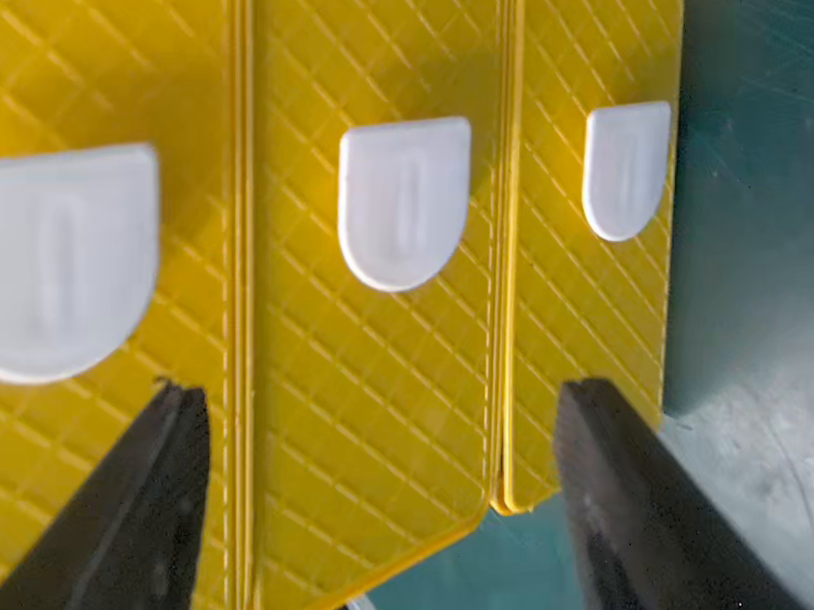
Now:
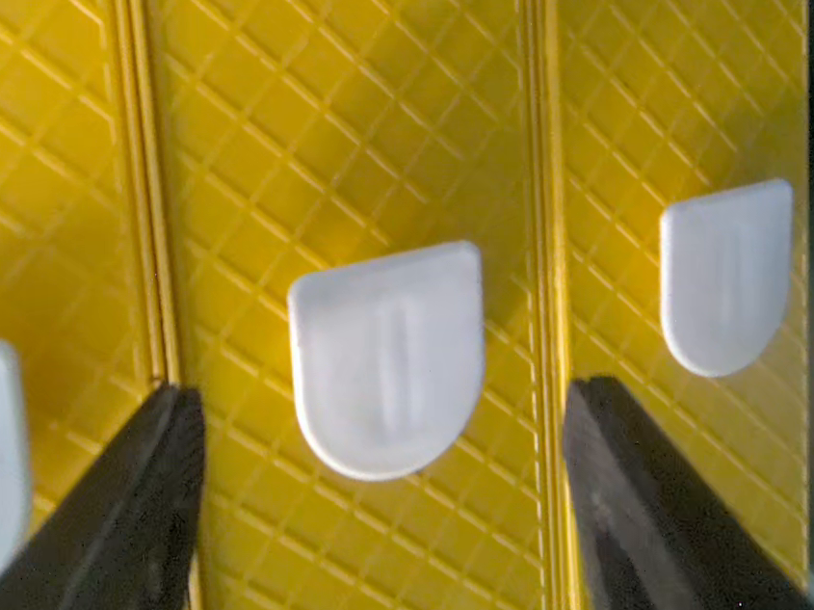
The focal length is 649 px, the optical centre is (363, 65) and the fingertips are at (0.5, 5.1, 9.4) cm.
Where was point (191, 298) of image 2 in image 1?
[265, 142]
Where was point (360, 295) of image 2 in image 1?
[391, 146]
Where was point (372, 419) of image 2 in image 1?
[390, 242]
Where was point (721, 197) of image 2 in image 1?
[627, 108]
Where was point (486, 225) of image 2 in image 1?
[470, 112]
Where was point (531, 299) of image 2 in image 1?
[493, 175]
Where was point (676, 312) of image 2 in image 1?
[593, 190]
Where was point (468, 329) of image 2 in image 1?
[459, 184]
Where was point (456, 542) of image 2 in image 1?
[430, 357]
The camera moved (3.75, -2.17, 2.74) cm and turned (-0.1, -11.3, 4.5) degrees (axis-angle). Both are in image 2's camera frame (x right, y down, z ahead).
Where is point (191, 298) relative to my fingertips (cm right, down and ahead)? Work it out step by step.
In image 1: (265, 142)
Lens distortion: small
With the camera's turn undone = (265, 142) rotated by (0.1, 11.3, -4.5) degrees = (400, 143)
Shift in x = 400 - 191 = 209 px
Pixels from centre = 400 - 363 = 37 px
Depth = (focal length * move right - pixels from centre * move ahead) / shift = (649 * 3.75 - 37 * 2.74) / 209 = (2433.75 - 101.38) / 209 = 2332.37 / 209 = 11.2 cm
Right of the camera ~ -3.0 cm
Down from the camera ~ 3.7 cm
Offset = (right, down, depth) - fingertips = (-3.0, 3.7, 11.2) - (0.5, 5.1, 9.4) = (-3.5, -1.4, 1.8) cm
If I closed now, would that point be between the fingertips? no
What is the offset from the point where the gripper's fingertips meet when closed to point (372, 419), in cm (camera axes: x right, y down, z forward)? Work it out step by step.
In image 1: (390, 242)
Lens distortion: small
With the camera's turn undone = (390, 242) rotated by (0.1, 11.3, -4.5) degrees = (535, 238)
Shift in y = 238 - 419 = -181 px
Pixels from centre = 238 - 65 = 173 px
Depth = (focal length * move down - pixels from centre * move ahead) / shift = (649 * (-2.17) - 173 * 2.74) / (-181) = (-1408.33 - 474.02) / (-181) = -1882.35 / (-181) = 10.4 cm
Right of the camera ~ 0.1 cm
Down from the camera ~ 5.3 cm
Offset = (right, down, depth) - fingertips = (0.1, 5.3, 10.4) - (0.5, 5.1, 9.4) = (-0.4, 0.2, 1.0) cm
If I closed now, would that point be between the fingertips? maybe
